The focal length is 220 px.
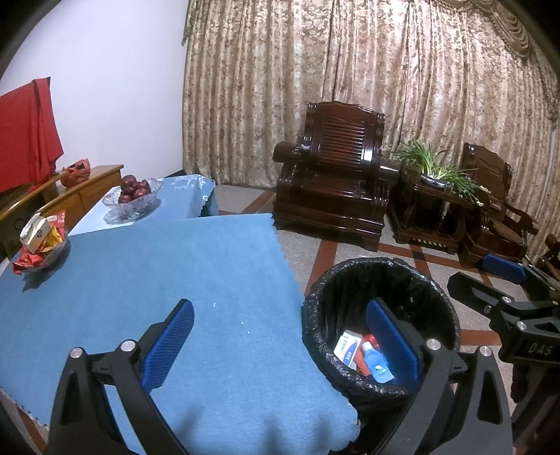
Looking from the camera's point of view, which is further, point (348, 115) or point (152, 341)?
point (348, 115)

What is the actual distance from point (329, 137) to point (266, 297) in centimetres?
164.3

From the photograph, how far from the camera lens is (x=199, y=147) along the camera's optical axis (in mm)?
2220

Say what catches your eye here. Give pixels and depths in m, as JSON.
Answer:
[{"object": "black liner", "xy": [350, 273], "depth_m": 0.459}, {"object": "potted plant", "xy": [434, 168], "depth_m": 1.276}, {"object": "blue-clothed table", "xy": [175, 273], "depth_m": 0.450}]

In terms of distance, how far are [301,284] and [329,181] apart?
2.758 ft

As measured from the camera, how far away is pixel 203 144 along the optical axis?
2.196 m

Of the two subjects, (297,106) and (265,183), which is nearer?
(297,106)

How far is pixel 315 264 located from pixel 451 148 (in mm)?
1721

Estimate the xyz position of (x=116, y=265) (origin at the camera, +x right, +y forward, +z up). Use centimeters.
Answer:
(-43.6, 44.7, -7.2)

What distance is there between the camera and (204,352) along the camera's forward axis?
11.93 inches

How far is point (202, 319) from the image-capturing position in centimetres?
35.8

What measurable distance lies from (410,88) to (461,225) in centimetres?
126.7

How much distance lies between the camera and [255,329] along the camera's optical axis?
35.1 centimetres

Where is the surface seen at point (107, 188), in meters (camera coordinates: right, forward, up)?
(-1.195, 1.102, 0.347)

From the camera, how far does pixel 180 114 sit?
6.647 ft

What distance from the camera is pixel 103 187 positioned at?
1069 millimetres

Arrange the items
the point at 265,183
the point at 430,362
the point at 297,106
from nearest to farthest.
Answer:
the point at 430,362 → the point at 297,106 → the point at 265,183

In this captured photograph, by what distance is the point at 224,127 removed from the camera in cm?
204.5
